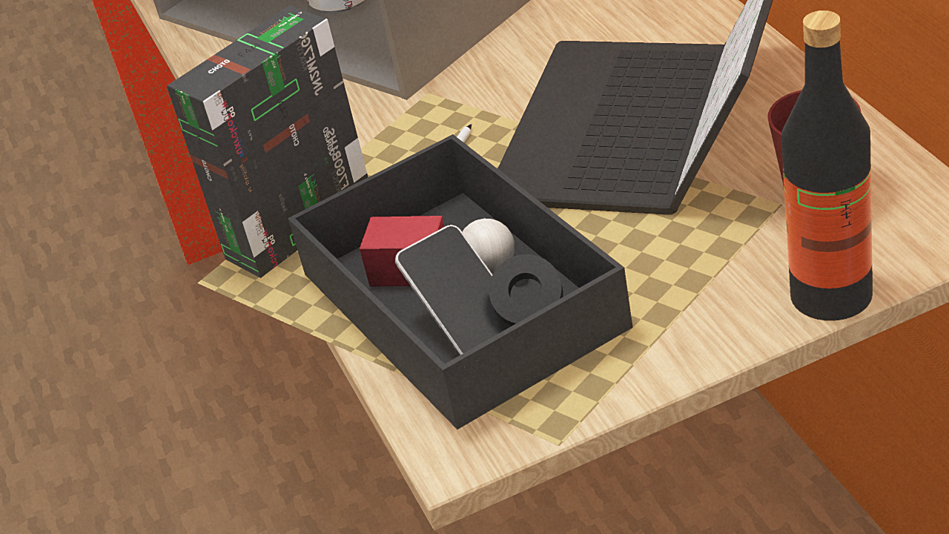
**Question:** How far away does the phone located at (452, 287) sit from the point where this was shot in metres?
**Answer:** roughly 1.55 m

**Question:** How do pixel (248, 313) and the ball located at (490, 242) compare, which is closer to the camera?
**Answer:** the ball located at (490, 242)

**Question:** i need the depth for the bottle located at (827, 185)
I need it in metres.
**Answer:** roughly 1.40 m

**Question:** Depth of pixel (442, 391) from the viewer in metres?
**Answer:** roughly 1.46 m

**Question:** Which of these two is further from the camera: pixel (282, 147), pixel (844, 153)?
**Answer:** pixel (282, 147)

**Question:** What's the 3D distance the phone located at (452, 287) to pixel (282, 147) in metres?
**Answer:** roughly 0.25 m

